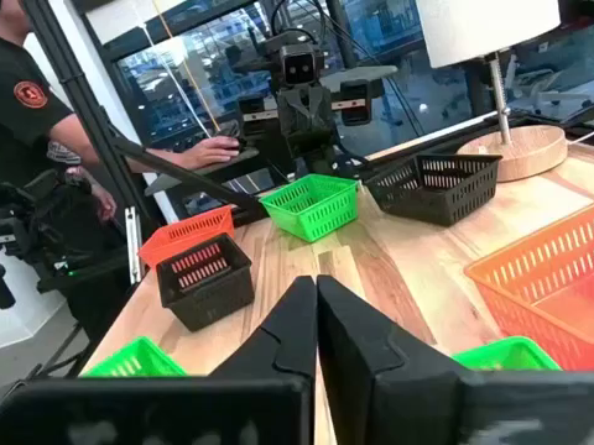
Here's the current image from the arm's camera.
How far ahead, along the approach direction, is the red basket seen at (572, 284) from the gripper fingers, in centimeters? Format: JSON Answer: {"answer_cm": 20.6}
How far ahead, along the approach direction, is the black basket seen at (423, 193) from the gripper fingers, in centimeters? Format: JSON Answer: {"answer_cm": 38.8}
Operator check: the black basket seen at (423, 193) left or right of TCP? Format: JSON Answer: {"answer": "right"}
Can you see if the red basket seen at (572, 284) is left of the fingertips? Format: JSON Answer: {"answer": false}
